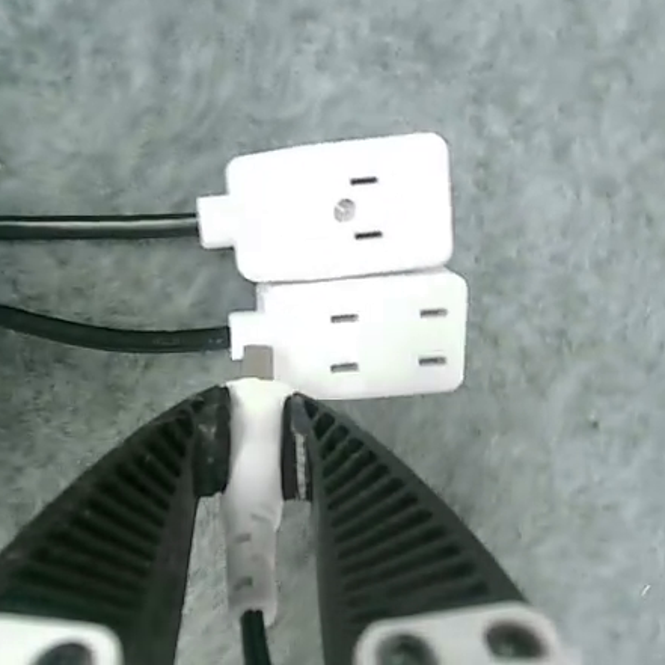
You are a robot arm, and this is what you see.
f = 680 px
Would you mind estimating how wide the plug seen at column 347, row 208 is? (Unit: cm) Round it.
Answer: 3
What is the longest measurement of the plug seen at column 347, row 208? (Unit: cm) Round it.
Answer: 6
